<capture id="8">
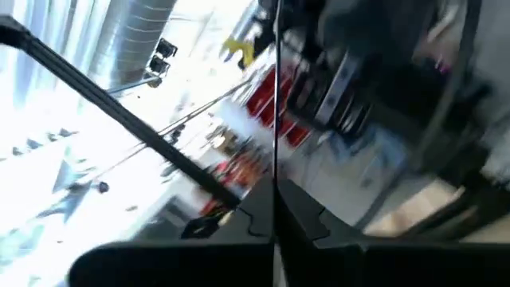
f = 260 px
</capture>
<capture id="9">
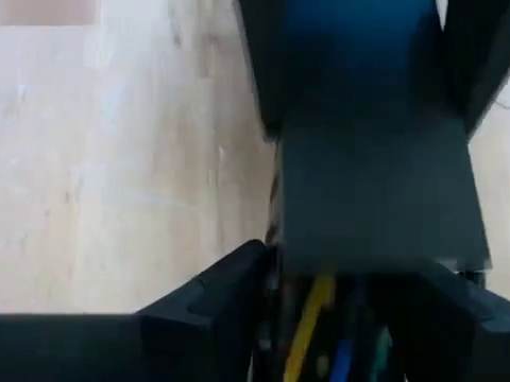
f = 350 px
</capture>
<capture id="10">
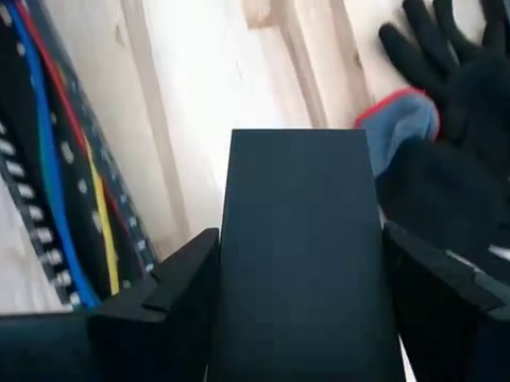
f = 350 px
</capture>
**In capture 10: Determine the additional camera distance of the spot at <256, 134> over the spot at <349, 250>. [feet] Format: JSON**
{"value_ft": 0.1}

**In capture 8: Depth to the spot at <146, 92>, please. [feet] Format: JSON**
{"value_ft": 11.4}

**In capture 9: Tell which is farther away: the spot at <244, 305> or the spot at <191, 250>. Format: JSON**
{"value": "spot at <191, 250>"}

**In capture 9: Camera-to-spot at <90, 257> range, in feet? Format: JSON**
{"value_ft": 0.4}

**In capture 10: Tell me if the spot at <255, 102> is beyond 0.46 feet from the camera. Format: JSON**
{"value": true}

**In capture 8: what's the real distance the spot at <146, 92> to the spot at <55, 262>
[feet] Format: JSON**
{"value_ft": 7.4}

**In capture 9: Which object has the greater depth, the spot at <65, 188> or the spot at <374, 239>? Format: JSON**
{"value": "spot at <65, 188>"}

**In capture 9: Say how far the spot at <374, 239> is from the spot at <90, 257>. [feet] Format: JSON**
{"value_ft": 0.3}

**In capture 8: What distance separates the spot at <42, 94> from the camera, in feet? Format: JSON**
{"value_ft": 6.6}

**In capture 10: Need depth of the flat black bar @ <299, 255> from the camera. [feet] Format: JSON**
{"value_ft": 0.3}

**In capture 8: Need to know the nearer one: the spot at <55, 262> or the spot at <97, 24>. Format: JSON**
{"value": "spot at <97, 24>"}

